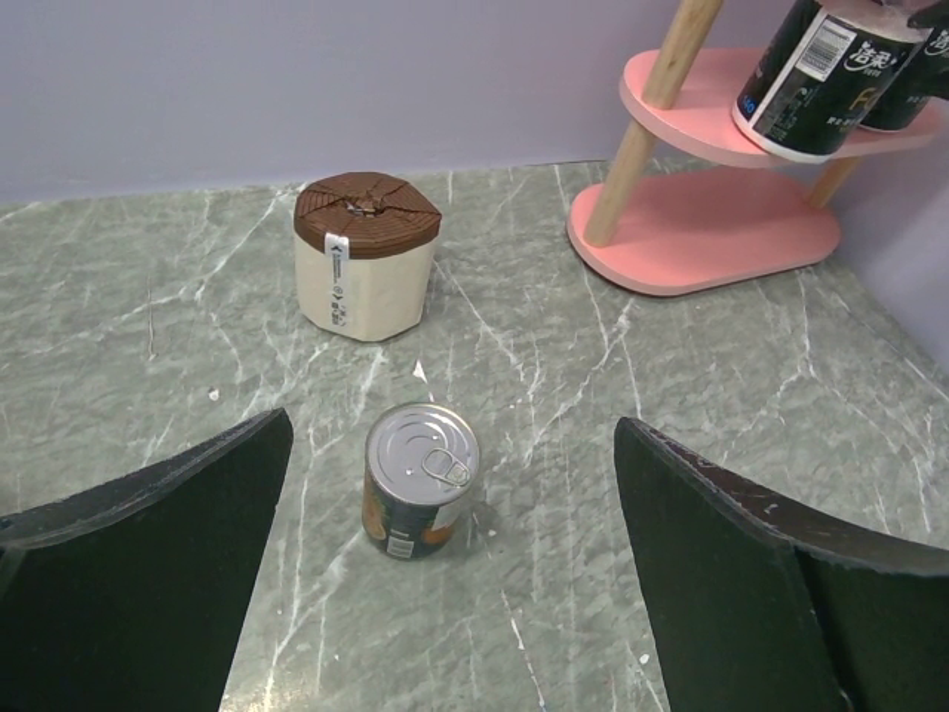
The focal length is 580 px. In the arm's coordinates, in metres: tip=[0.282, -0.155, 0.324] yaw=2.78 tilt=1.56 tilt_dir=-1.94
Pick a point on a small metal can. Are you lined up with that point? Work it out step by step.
Small metal can: pixel (423, 482)
Going straight down, the gripper lands at: (376, 672)
Error right in the image ≈ 0.012 m
Error up in the image ≈ 0.087 m
Image right, in the arm's axes = (cos(yaw), sin(yaw)) = (cos(2.78), sin(2.78)) = (-0.935, 0.354)
Image up, in the arm's axes = (-sin(yaw), cos(yaw)) = (-0.354, -0.935)
Move = error right × image right + error up × image up = 0.012 × (-0.935, 0.354) + 0.087 × (-0.354, -0.935) = (-0.042, -0.077) m
Target = tip + move = (0.282, -0.155) + (-0.042, -0.077) = (0.240, -0.232) m
Length of the move = √((-0.042)² + (-0.077)²) = 0.088 m
Lined up (within 0.02 m)? 0.088 ≥ 0.02, so no
